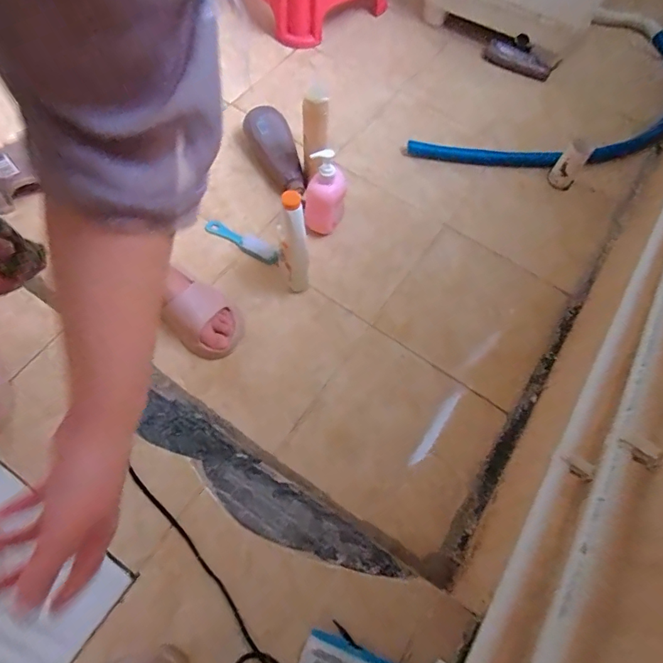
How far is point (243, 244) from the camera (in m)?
0.887
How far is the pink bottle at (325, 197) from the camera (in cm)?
82.5
